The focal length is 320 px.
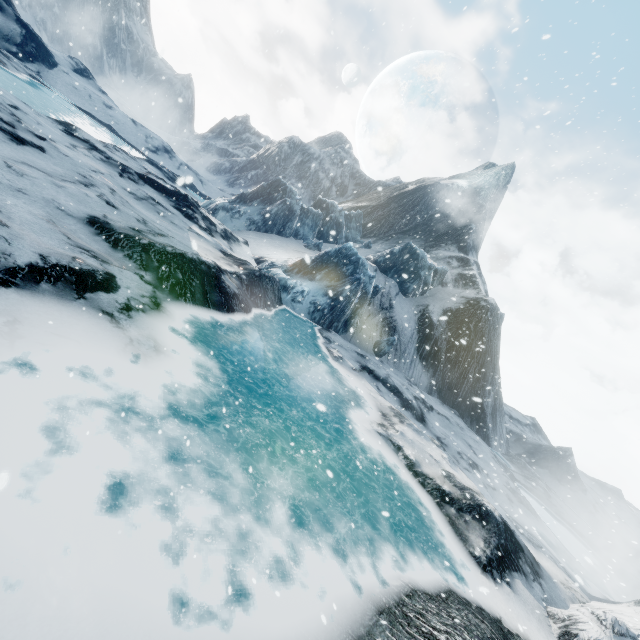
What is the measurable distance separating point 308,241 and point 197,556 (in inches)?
1326

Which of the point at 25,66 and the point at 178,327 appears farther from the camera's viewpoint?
the point at 25,66

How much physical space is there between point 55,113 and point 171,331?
29702 mm

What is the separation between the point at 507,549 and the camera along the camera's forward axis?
964 centimetres

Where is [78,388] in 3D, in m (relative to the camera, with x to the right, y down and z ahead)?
(-3.92, 1.11, 5.20)

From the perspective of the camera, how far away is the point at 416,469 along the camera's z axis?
11.1 metres

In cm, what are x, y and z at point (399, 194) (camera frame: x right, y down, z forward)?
(1172, -1851, 4719)

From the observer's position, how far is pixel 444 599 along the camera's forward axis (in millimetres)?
6285

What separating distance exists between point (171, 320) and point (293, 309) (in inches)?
470

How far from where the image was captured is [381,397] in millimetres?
16375

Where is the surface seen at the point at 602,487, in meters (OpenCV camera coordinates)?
(46.04, 27.30, 52.16)

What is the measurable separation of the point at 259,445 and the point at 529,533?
1321cm

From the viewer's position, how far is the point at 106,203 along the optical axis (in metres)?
12.1

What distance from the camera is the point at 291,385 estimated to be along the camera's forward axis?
11.2 m

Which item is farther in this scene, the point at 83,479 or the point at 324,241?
the point at 324,241

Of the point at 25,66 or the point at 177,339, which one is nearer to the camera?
the point at 177,339

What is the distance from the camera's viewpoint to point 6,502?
3449mm

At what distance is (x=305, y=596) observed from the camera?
15.6 ft

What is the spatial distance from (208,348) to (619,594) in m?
22.1

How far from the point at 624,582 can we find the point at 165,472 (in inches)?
1019

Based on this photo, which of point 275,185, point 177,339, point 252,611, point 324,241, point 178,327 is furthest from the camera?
point 324,241

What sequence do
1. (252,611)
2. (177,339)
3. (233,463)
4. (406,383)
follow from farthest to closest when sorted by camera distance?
(406,383) → (177,339) → (233,463) → (252,611)

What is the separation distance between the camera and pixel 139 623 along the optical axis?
10.8ft
